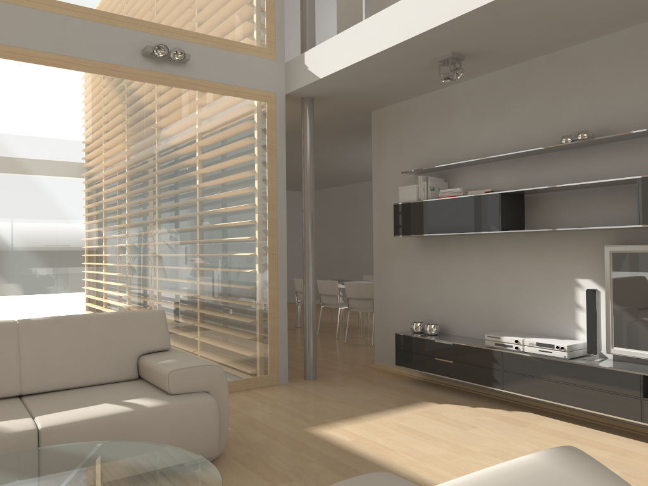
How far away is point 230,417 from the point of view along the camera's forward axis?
13.6 feet

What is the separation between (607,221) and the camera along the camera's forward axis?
3889 millimetres

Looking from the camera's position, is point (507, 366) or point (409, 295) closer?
point (507, 366)

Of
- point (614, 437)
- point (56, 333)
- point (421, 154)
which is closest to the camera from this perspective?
point (56, 333)

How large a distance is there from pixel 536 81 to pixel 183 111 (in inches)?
112

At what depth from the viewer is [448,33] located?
384 cm

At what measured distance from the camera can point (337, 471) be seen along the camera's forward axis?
311cm

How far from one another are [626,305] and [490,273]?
1.17m

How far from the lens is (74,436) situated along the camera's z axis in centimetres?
271

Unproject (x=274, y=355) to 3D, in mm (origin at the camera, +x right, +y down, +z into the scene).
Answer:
(-451, 1033, 5159)

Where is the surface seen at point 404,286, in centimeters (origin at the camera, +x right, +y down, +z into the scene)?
(79, 43, 555)

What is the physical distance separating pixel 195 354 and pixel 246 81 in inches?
95.8

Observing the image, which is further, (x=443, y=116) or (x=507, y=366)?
(x=443, y=116)

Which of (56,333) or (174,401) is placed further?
(56,333)

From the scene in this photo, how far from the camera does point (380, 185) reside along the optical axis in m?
5.83

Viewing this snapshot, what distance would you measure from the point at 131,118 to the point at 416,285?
295cm

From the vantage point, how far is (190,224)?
4.72 m

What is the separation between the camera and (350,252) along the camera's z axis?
12430mm

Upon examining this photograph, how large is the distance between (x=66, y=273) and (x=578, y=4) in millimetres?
3904

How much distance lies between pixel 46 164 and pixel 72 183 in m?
0.21

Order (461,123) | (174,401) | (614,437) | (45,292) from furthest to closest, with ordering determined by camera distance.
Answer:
(461,123)
(45,292)
(614,437)
(174,401)

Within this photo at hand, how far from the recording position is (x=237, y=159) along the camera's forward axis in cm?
498

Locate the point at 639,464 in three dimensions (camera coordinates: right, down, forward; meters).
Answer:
(1.78, 1.25, 3.17)
